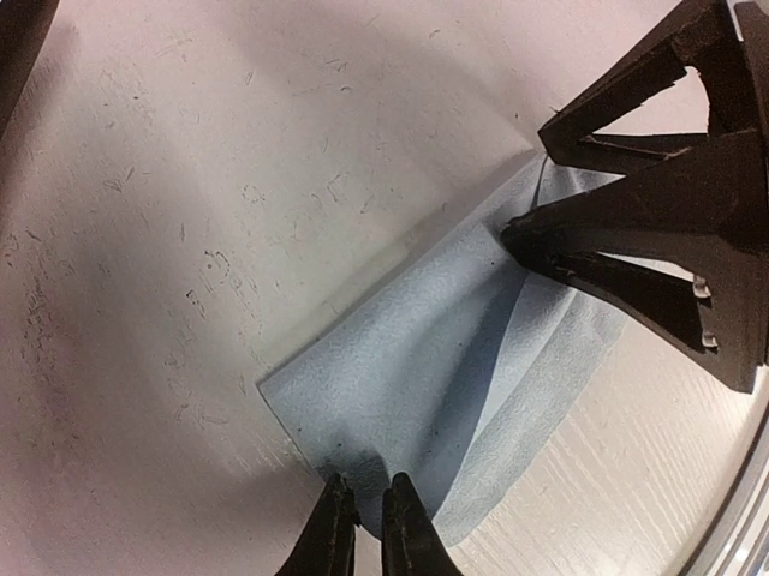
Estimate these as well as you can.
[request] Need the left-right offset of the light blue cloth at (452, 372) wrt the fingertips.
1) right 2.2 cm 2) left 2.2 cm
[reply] 1
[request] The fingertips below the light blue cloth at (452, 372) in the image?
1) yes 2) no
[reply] 1
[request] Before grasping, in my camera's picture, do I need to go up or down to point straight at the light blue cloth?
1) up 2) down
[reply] 1
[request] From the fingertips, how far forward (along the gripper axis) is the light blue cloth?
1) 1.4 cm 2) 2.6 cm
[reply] 2
